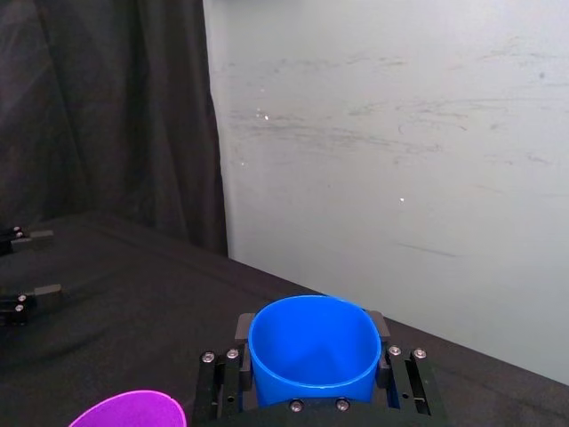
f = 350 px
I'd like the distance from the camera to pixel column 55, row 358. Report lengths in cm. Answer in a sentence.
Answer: Pixel column 55, row 358 sits 34.1 centimeters from the camera.
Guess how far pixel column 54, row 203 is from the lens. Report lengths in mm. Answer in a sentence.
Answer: Pixel column 54, row 203 is at a depth of 709 millimeters.
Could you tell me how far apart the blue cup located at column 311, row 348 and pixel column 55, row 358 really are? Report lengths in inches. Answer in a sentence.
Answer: The segment joining the blue cup located at column 311, row 348 and pixel column 55, row 358 has a length of 11.7 inches.
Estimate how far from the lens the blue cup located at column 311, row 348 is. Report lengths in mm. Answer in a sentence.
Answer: Relative to the camera, the blue cup located at column 311, row 348 sits at a depth of 184 millimeters.
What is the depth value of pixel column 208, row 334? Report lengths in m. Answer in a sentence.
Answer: In this image, the depth of pixel column 208, row 334 is roughly 0.370 meters.
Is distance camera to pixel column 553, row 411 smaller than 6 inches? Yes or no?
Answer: No
